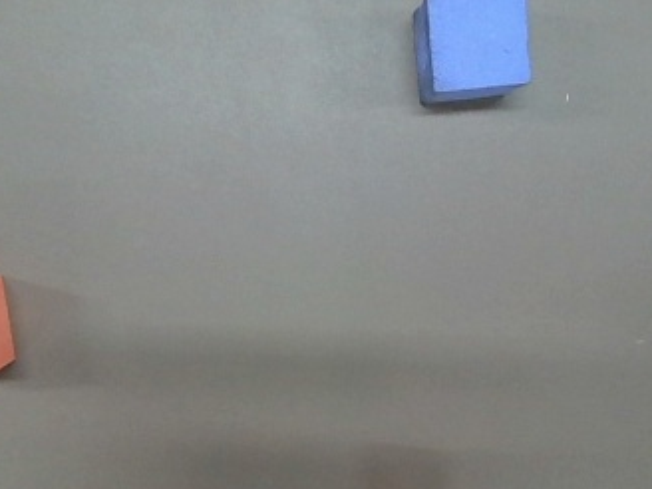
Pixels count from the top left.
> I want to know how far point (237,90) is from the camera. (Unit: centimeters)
53.2
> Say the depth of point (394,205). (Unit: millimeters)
540
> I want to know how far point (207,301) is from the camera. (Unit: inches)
21.3
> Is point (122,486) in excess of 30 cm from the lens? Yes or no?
yes
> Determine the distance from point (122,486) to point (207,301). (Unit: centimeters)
15.4
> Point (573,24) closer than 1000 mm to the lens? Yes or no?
yes
